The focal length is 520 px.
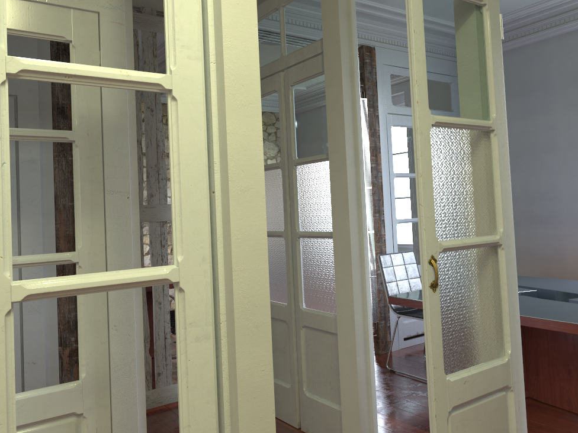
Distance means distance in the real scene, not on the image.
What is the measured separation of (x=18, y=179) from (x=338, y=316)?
2.07 metres

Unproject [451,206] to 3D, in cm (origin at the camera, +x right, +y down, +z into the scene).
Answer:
(57, -4, 183)

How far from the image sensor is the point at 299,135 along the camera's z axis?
3.09 meters

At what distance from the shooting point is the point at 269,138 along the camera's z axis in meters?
3.36

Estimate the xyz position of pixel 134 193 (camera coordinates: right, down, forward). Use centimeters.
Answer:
(-59, -9, 199)

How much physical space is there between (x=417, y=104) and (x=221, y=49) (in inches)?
30.4

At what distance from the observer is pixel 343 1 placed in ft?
8.64

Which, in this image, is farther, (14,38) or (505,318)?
(14,38)

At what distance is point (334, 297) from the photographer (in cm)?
290

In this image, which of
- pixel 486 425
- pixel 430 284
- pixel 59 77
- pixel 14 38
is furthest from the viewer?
pixel 14 38

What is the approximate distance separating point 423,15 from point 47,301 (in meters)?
2.71

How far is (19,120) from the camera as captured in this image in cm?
313

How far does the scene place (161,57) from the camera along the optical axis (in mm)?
5433

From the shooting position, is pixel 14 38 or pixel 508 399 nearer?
pixel 508 399

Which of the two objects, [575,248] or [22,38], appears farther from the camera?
[575,248]

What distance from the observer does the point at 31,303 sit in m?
3.16

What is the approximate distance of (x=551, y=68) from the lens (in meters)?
4.75

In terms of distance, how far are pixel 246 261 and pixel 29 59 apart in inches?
24.7

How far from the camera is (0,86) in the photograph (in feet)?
3.23

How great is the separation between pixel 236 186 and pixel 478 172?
108 cm

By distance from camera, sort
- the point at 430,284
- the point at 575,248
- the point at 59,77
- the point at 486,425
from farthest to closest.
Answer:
the point at 575,248 → the point at 486,425 → the point at 430,284 → the point at 59,77

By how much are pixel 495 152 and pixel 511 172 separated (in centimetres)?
345

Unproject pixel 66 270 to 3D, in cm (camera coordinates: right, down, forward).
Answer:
(-139, 33, 329)
